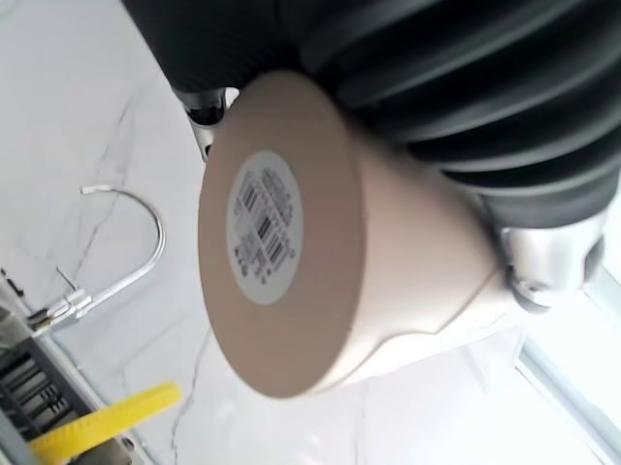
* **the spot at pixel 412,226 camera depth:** 6.9 cm
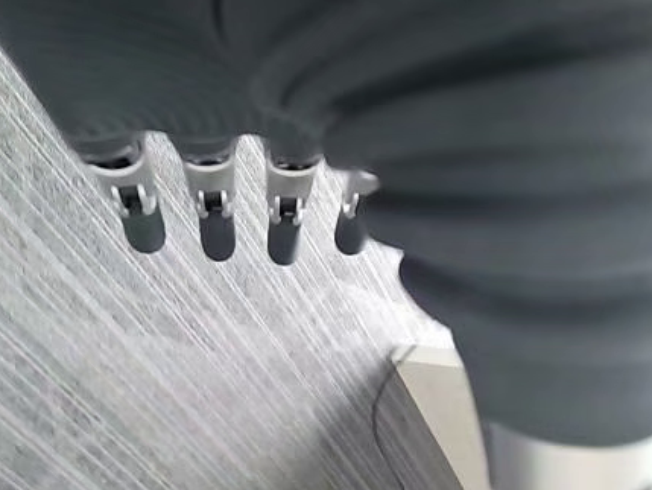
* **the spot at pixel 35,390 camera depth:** 60.9 cm
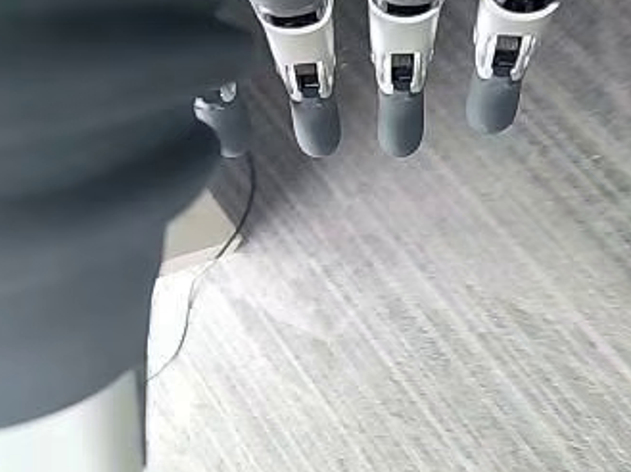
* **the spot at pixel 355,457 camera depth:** 115.6 cm
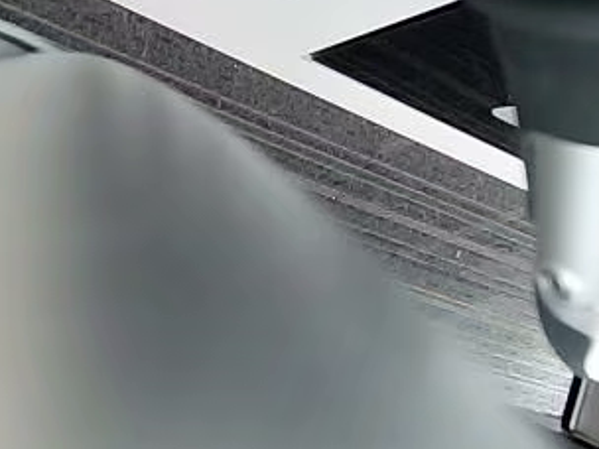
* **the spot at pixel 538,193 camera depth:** 7.6 cm
